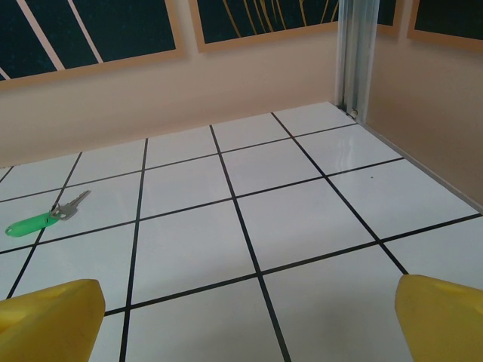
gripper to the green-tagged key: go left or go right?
left

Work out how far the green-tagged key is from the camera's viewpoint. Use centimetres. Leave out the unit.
32.3

